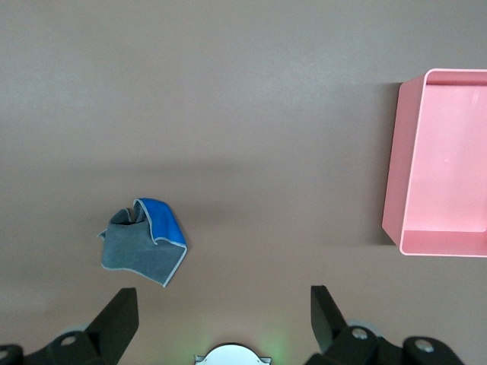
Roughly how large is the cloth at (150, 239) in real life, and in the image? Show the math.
Real size ≈ 17.1 cm
Opposite edges: (107, 226), (186, 251)
Size in pixels = √((186 - 107)² + (251 - 226)²) = 83 px
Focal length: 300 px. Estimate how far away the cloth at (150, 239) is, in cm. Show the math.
Depth = focal length × real size / size in pixels = 300 × 17.1 / 83 = 61.8 cm
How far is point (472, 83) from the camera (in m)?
0.551
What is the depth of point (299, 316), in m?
0.680
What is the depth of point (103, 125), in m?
0.597
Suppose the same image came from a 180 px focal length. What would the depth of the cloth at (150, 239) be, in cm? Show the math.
Depth = focal length × real size / size in pixels = 180 × 17.1 / 83 = 37.1 cm
